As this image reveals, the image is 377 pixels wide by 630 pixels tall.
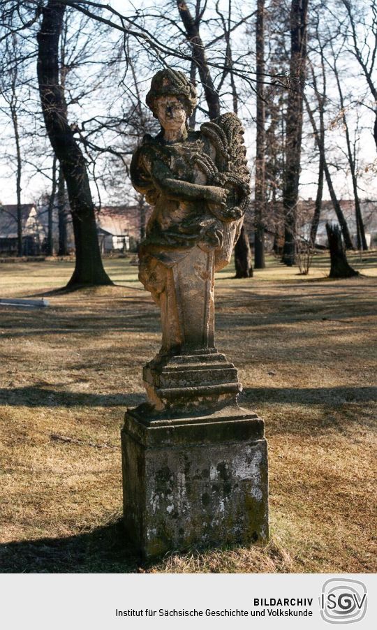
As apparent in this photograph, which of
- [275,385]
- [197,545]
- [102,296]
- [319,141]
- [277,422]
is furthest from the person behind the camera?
[319,141]

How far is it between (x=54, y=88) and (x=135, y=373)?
28.5 ft

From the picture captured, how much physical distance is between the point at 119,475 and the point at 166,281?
91.0 inches

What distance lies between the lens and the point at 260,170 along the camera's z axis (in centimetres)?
2231

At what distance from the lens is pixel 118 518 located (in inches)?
188

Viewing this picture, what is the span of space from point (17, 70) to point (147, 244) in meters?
7.00

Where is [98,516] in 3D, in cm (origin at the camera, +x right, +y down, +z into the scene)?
(-66, 148, 496)

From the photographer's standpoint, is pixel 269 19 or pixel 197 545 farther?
pixel 269 19

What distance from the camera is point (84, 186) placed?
1827 cm

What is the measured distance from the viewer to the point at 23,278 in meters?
27.6

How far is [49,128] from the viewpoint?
57.2ft

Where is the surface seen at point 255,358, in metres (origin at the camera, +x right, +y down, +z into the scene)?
(1.06, 0.69, 10.66)

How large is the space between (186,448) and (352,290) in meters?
15.3

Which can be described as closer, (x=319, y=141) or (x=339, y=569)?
(x=339, y=569)

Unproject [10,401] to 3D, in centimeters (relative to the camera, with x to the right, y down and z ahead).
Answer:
(-207, 100, 785)

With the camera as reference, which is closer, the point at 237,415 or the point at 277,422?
the point at 237,415

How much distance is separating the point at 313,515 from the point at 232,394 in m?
1.37

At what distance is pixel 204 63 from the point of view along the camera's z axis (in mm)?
7828

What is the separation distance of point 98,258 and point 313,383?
11174mm

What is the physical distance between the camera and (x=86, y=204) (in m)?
18.4

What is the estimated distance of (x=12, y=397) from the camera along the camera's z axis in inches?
316

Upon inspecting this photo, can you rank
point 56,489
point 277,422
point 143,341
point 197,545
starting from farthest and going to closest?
point 143,341, point 277,422, point 56,489, point 197,545

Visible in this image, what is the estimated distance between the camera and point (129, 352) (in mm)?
10891
